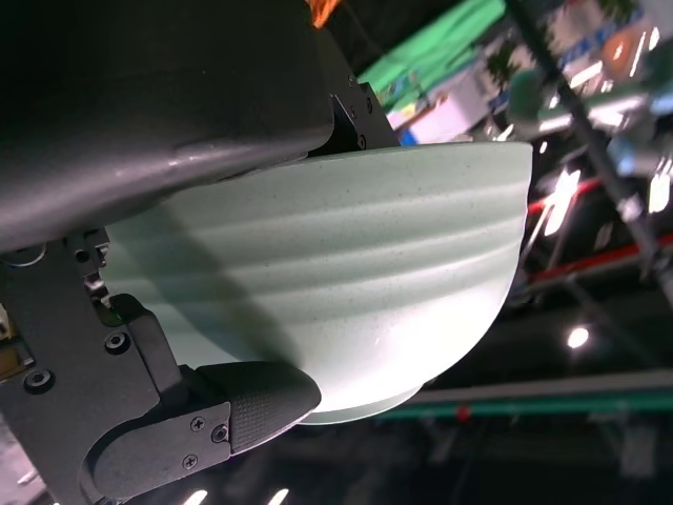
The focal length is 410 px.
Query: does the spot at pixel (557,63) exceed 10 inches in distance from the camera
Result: Yes
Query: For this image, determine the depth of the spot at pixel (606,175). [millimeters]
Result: 714 millimeters or so.
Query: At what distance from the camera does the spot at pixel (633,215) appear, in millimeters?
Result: 735 millimeters or so.
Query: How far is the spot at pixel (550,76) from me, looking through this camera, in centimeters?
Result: Roughly 65.2 centimeters.
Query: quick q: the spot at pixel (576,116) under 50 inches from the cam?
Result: Yes
